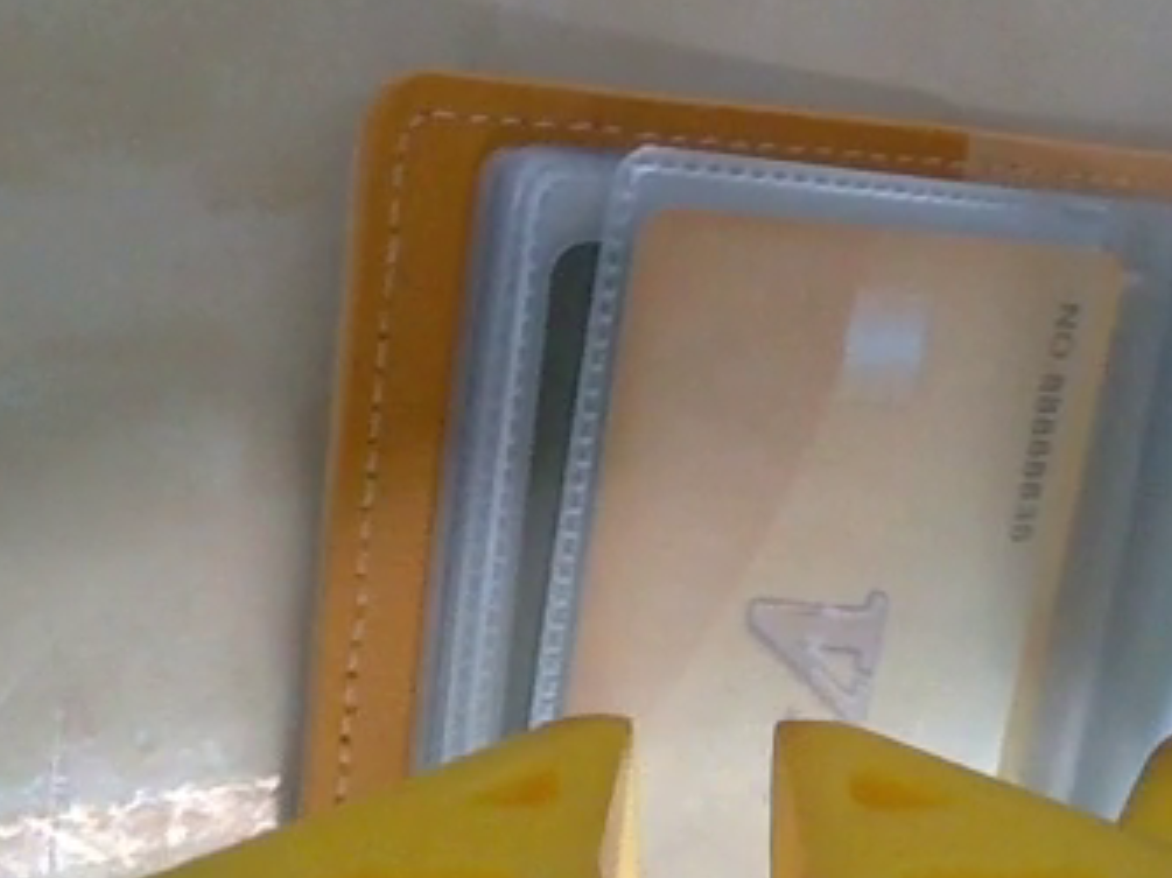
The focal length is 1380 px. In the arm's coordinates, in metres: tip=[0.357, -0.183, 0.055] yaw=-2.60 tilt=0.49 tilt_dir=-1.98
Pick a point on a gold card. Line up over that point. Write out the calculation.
Gold card: pixel (844, 439)
Where the gripper would land: (572, 623)
Gap right in the picture ~ 0.027 m
Gap up in the picture ~ 0.013 m
Picture right, in the arm's axes = (cos(yaw), sin(yaw)) = (cos(-2.60), sin(-2.60)) = (-0.857, -0.516)
Picture up, in the arm's axes = (-sin(yaw), cos(yaw)) = (0.516, -0.857)
Move = gap right * picture right + gap up * picture up = 0.027 * (-0.857, -0.516) + 0.013 * (0.516, -0.857) = (-0.016, -0.025) m
Target = tip + move = (0.357, -0.183) + (-0.016, -0.025) = (0.341, -0.208) m
Length of the move = sqrt((-0.016)**2 + (-0.025)**2) = 0.030 m
Lined up before moving (within 0.02 m)? 0.030 >= 0.02, so no
